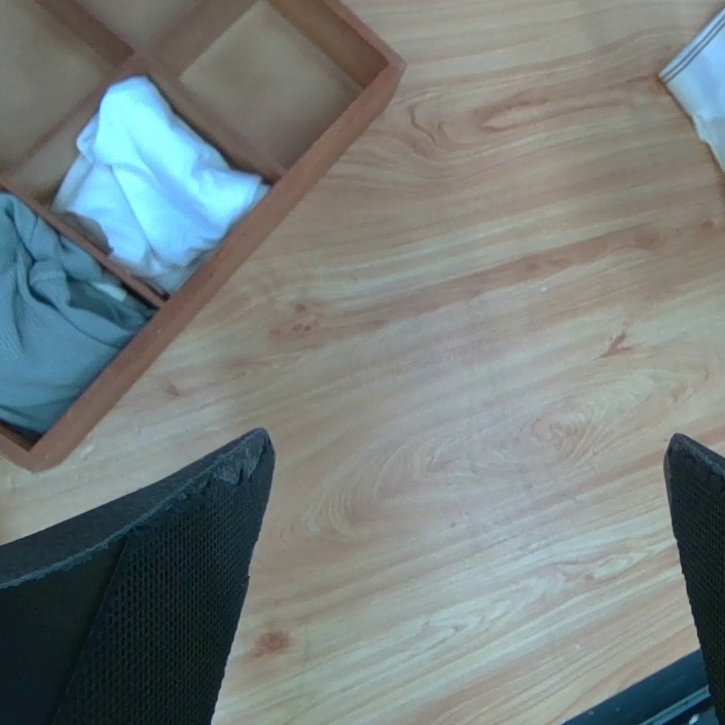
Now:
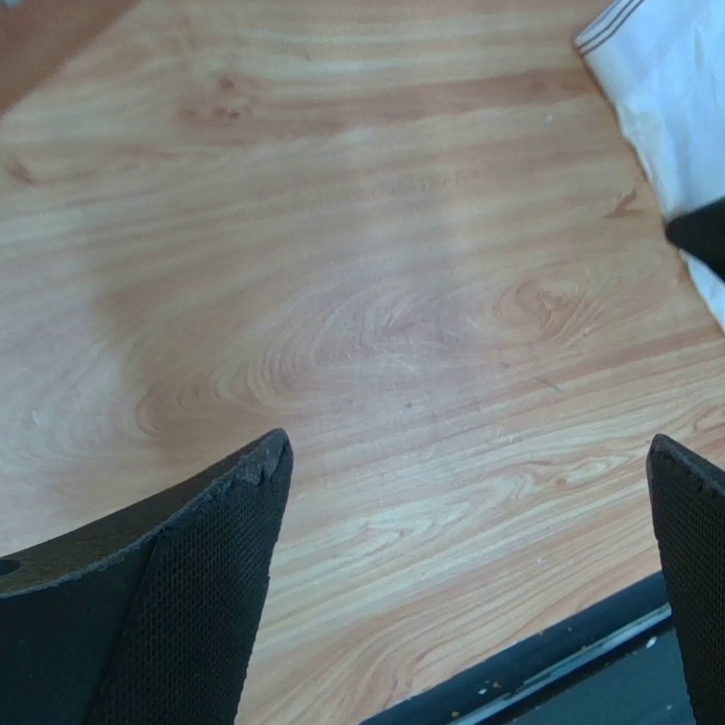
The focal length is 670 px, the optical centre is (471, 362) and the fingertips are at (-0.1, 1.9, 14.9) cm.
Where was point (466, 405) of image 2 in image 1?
[499, 521]
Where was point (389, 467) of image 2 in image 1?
[441, 575]
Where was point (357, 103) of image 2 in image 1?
[392, 305]
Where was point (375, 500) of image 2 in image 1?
[432, 602]
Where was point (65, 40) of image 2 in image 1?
[198, 301]
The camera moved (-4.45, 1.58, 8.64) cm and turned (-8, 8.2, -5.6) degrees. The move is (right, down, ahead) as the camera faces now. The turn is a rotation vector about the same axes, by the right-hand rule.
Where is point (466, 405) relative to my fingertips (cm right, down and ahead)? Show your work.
Same point in image 1: (499, 521)
Lens distortion: small
Without the rotation = (499, 521) rotated by (8, -8.2, 5.6) degrees = (392, 423)
Parallax in x = 392 - 466 = -74 px
Pixels from centre = 392 - 471 = -79 px
Depth = (focal length * move right - pixels from centre * move ahead) / parallax = (670 * (-4.45) - (-79) * 8.64) / (-74) = (-2981.5 - (-682.56)) / (-74) = -2298.94 / (-74) = 31.1 cm
Right of the camera = (x - centre x) * depth / focal length = (466 - 471) * 31.1 / 670 = -0.2 cm
Down from the camera = (y - centre y) * depth / focal length = (405 - 362) * 31.1 / 670 = 2.0 cm
Offset = (right, down, depth) - fingertips = (-0.2, 2.0, 31.1) - (-0.1, 1.9, 14.9) = (-0.1, 0.1, 16.2) cm
Between the fingers? no
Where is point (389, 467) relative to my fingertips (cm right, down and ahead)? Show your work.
Same point in image 1: (441, 575)
Lens distortion: small
Without the rotation = (441, 575) rotated by (8, -8.2, 5.6) degrees = (330, 470)
Parallax in x = 330 - 389 = -59 px
Pixels from centre = 330 - 471 = -141 px
Depth = (focal length * move right - pixels from centre * move ahead) / parallax = (670 * (-4.45) - (-141) * 8.64) / (-59) = (-2981.5 - (-1218.24)) / (-59) = -1763.26 / (-59) = 29.9 cm
Right of the camera = (x - centre x) * depth / focal length = (389 - 471) * 29.9 / 670 = -3.7 cm
Down from the camera = (y - centre y) * depth / focal length = (467 - 362) * 29.9 / 670 = 4.7 cm
Offset = (right, down, depth) - fingertips = (-3.7, 4.7, 29.9) - (-0.1, 1.9, 14.9) = (-3.6, 2.8, 15.0) cm
Between the fingers? no
